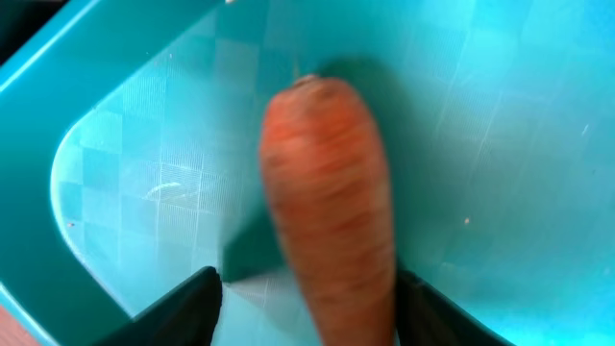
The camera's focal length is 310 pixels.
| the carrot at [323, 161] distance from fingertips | 43 mm. |
